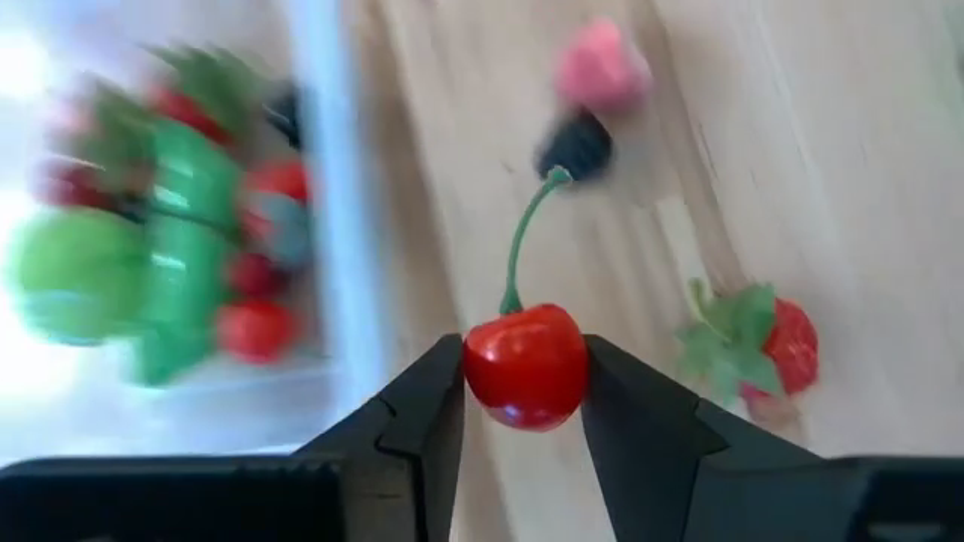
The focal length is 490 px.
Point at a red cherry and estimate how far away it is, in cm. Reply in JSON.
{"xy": [256, 322], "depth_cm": 16.9}
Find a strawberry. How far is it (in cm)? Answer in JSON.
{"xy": [750, 336], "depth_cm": 14.7}
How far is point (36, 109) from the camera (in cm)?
21.4
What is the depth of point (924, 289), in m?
0.151
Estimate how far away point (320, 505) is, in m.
0.036
